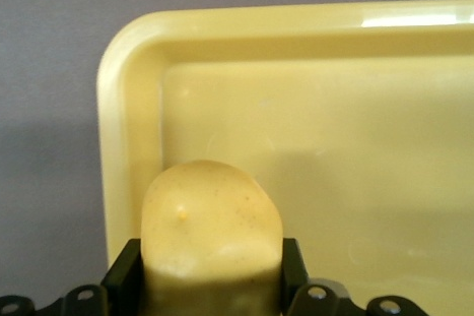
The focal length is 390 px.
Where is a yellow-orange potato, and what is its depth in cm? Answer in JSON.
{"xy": [207, 214], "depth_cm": 13.4}
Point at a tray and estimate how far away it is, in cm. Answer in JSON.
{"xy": [397, 143], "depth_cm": 21.7}
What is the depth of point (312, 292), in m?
0.117
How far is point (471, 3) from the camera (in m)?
0.181
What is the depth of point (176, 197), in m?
0.138
